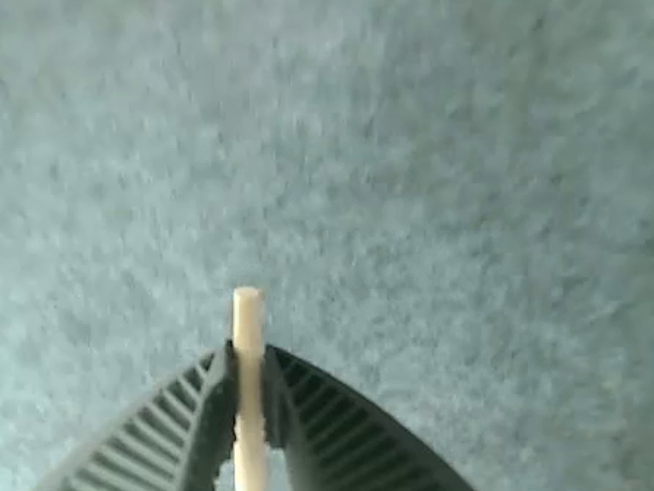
Along the viewing direction, how far away is pixel [34, 153] (millimetres)? Return JSON.
Answer:
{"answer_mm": 264}
Give me the range from the camera to pixel [588, 323]. Measure in millimetres. Return JSON.
Answer:
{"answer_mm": 225}
Please report the distance between the lens and pixel [302, 97]. Measure in millimetres. Return JSON.
Answer:
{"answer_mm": 245}
